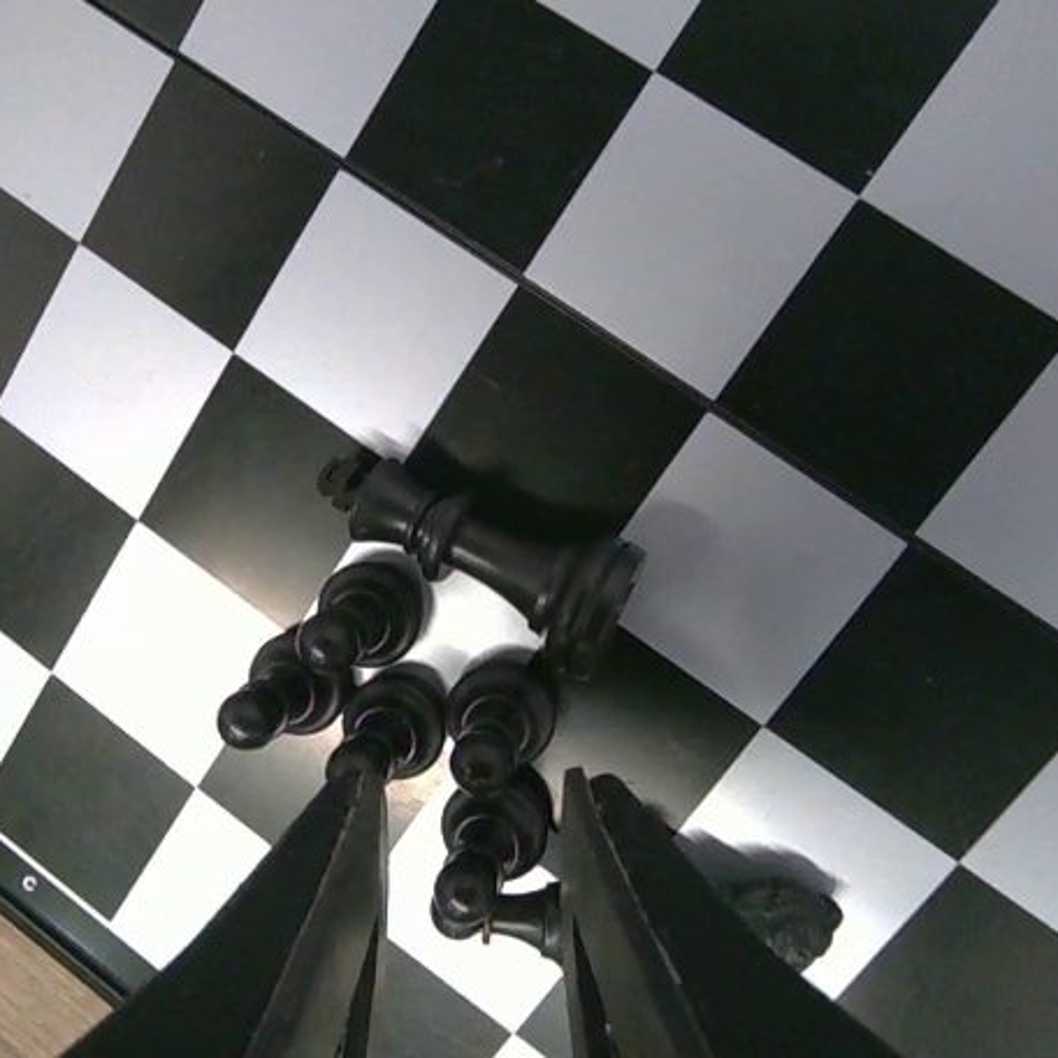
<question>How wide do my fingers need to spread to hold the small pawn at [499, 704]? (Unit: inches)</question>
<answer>My estimate is 0.6 inches.</answer>
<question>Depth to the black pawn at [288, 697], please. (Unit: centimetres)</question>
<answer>12.9 centimetres from the camera.</answer>
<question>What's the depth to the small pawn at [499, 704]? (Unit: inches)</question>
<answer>4.9 inches from the camera.</answer>
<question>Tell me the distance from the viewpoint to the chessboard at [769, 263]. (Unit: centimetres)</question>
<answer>12.0 centimetres from the camera.</answer>
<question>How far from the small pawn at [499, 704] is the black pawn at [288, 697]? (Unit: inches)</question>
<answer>Estimated: 1.2 inches.</answer>
